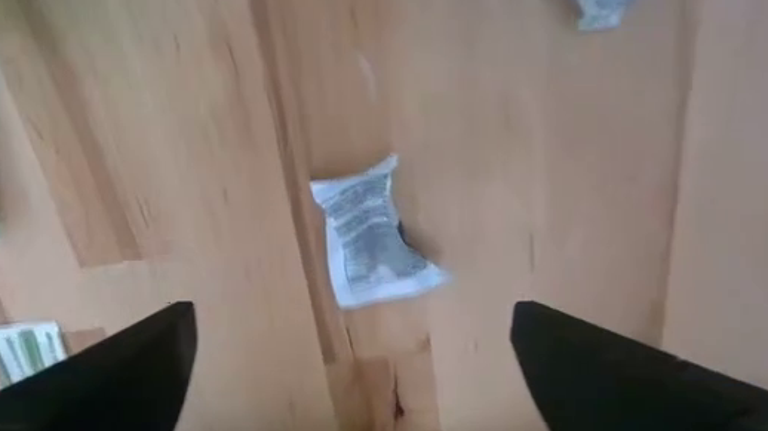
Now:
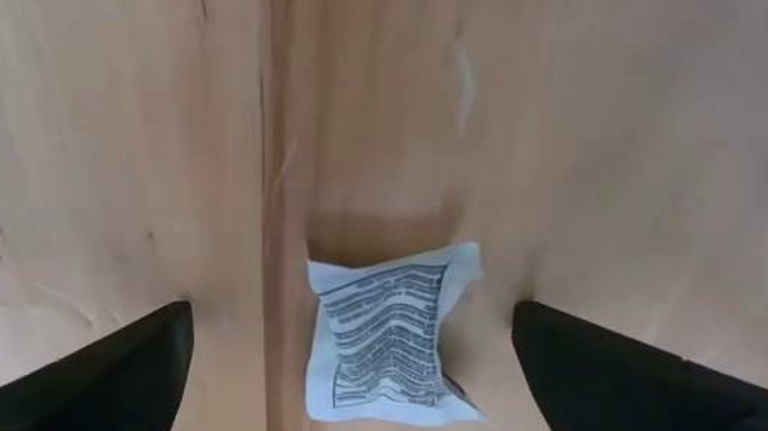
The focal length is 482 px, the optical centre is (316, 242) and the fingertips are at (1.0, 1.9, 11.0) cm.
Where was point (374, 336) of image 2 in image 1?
[360, 228]
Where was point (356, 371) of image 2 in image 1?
[354, 253]
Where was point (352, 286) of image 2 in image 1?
[337, 195]
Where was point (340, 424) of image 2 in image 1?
[362, 311]
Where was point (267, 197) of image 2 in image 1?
[284, 157]
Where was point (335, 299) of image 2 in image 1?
[330, 205]
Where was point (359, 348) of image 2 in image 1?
[352, 236]
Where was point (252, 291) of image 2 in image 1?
[287, 218]
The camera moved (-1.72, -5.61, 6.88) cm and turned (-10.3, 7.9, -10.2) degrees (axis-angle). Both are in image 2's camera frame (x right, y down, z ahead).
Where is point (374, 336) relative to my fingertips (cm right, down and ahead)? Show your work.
In image 1: (360, 228)
Lens distortion: small
Corrected for the turn = (360, 228) rotated by (10.3, -7.9, 10.2) degrees = (303, 143)
Disparity in y = 143 − 336 = -193 px
Pixels from centre = 143 − 242 = -99 px
Depth = (focal length × move down − pixels from centre × move ahead) / disparity = (482 × (-5.61) − (-99) × 6.88) / (-193) = (-2704.02 − (-681.12)) / (-193) = -2022.9 / (-193) = 10.5 cm
Right of the camera = (x − centre x) × depth / focal length = (374 − 316) × 10.5 / 482 = 1.3 cm
Down from the camera = (y − centre y) × depth / focal length = (336 − 242) × 10.5 / 482 = 2.0 cm
Offset = (right, down, depth) − fingertips = (1.3, 2.0, 10.5) − (1.0, 1.9, 11.0) = (0.3, 0.1, -0.5) cm
Between the fingers? yes
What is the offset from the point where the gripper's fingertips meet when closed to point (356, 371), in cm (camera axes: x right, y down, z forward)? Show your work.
In image 1: (354, 253)
Lens distortion: small
Corrected for the turn = (354, 253) rotated by (10.3, -7.9, 10.2) degrees = (293, 167)
Disparity in y = 167 − 371 = -204 px
Pixels from centre = 167 − 242 = -75 px
Depth = (focal length × move down − pixels from centre × move ahead) / disparity = (482 × (-5.61) − (-75) × 6.88) / (-204) = (-2704.02 − (-516)) / (-204) = -2188.02 / (-204) = 10.7 cm
Right of the camera = (x − centre x) × depth / focal length = (356 − 316) × 10.7 / 482 = 0.9 cm
Down from the camera = (y − centre y) × depth / focal length = (371 − 242) × 10.7 / 482 = 2.9 cm
Offset = (right, down, depth) − fingertips = (0.9, 2.9, 10.7) − (1.0, 1.9, 11.0) = (-0.1, 1.0, -0.3) cm
Between the fingers? yes
